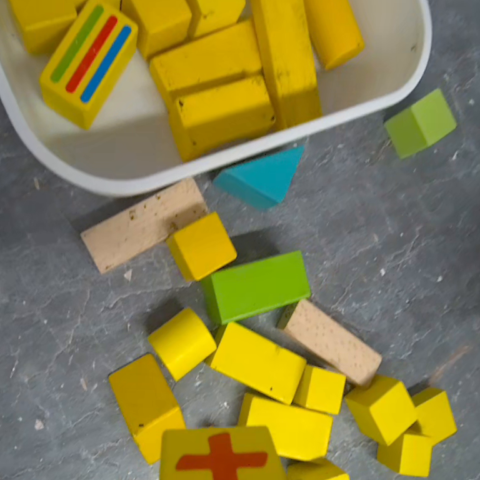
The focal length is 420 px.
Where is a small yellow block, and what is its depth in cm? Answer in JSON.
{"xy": [147, 401], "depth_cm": 23.6}
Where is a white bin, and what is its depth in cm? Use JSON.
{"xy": [122, 159], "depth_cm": 25.4}
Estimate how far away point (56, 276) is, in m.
0.245
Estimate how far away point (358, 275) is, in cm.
30.4
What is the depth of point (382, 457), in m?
0.296
